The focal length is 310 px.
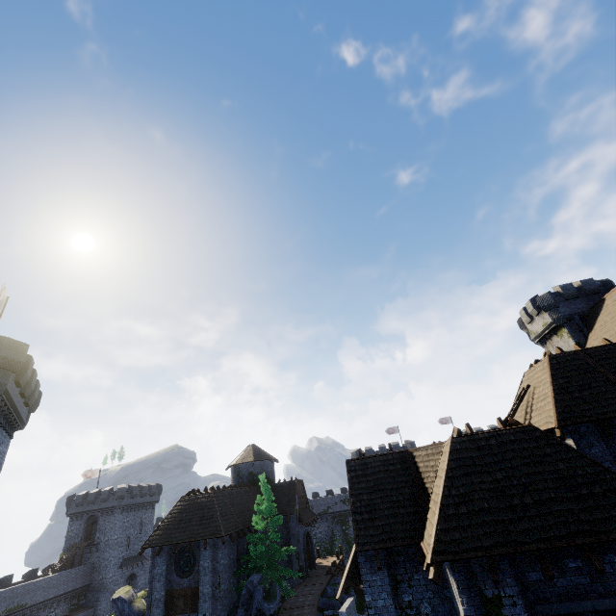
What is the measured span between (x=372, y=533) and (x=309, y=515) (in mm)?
29452

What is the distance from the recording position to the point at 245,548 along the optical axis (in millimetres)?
27516

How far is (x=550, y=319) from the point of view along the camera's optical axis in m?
34.8

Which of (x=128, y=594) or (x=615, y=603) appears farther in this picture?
(x=128, y=594)

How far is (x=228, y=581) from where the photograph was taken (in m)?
23.8

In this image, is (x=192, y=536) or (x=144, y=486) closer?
(x=192, y=536)

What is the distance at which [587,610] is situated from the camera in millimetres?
8047

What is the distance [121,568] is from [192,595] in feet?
134

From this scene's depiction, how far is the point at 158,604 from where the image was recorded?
897 inches

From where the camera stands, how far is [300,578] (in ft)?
102

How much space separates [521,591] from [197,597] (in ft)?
79.0

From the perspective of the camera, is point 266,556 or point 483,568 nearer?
point 483,568

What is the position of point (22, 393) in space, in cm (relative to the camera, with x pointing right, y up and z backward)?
(-2018, -602, -2178)

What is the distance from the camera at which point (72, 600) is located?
45844 mm

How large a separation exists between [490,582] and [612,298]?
3317cm

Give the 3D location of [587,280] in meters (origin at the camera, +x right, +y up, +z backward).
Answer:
(31.18, 3.06, -34.34)

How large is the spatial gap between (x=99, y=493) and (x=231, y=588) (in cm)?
4529

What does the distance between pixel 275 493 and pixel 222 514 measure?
1185 centimetres

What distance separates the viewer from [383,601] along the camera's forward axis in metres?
11.2

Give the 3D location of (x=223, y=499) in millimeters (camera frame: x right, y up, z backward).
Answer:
(-7609, -17262, -27828)

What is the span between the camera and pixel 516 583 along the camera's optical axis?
28.5ft

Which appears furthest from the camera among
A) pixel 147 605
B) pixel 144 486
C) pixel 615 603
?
pixel 144 486

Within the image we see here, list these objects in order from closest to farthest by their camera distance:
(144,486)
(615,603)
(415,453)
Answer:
(615,603) < (415,453) < (144,486)
